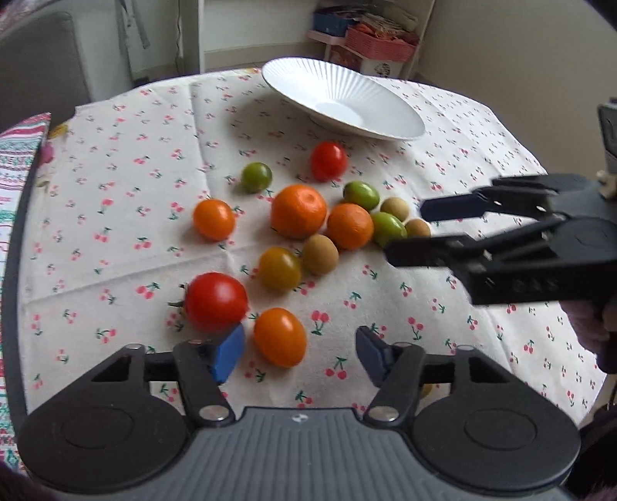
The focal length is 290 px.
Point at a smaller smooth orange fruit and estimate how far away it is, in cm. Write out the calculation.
Pixel: (350, 223)
Endpoints: (348, 249), (352, 204)
Span in pixels = √((352 − 348)² + (249 − 204)²) = 45 px
True span ≈ 3.5 cm
Distance from the camera = focal length × true span ÷ span in pixels = 290 × 3.5 ÷ 45 = 22.6 cm
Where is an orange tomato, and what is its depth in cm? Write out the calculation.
Pixel: (279, 334)
Endpoints: (257, 318), (303, 355)
Span in pixels = √((303 − 257)² + (355 − 318)²) = 59 px
True span ≈ 3.5 cm
Distance from the camera = focal length × true span ÷ span in pixels = 290 × 3.5 ÷ 59 = 17.2 cm
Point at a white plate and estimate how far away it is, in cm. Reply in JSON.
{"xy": [335, 94], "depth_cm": 34.6}
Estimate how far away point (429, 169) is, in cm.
30.2
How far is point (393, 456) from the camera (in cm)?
4.6
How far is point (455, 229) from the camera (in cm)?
26.2
